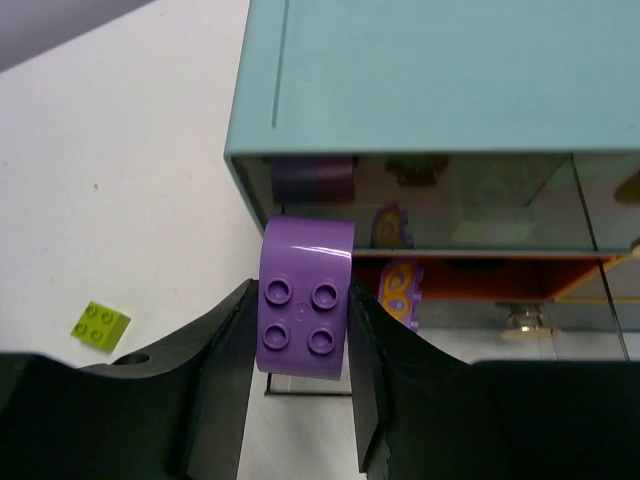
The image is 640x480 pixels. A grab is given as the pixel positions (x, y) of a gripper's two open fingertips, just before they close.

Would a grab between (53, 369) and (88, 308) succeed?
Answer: No

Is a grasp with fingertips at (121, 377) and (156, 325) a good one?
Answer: No

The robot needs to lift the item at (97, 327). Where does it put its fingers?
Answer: [[87, 359], [120, 298]]

